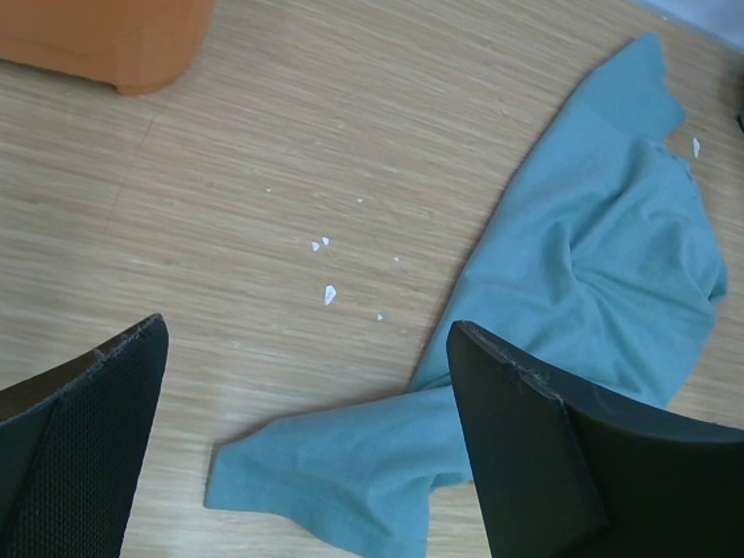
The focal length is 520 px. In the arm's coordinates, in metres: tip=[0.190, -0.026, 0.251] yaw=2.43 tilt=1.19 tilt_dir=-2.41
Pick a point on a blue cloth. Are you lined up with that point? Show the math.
Blue cloth: pixel (595, 269)
Spot straight below the gripper: (204, 386)
Gap right in the image ≈ 0.357 m
Gap up in the image ≈ 0.115 m
Image right, in the arm's axes = (cos(yaw), sin(yaw)) = (cos(2.43), sin(2.43)) = (-0.757, 0.653)
Image up, in the arm's axes = (-sin(yaw), cos(yaw)) = (-0.653, -0.757)
Move = gap right * image right + gap up * image up = 0.357 * (-0.757, 0.653) + 0.115 * (-0.653, -0.757) = (-0.345, 0.146) m
New position = tip + move = (0.190, -0.026) + (-0.345, 0.146) = (-0.155, 0.120) m
Distance to move = sqrt((-0.345)^2 + 0.146^2) = 0.375 m
Lined up (within 0.02 m)? 0.375 >= 0.02, so no
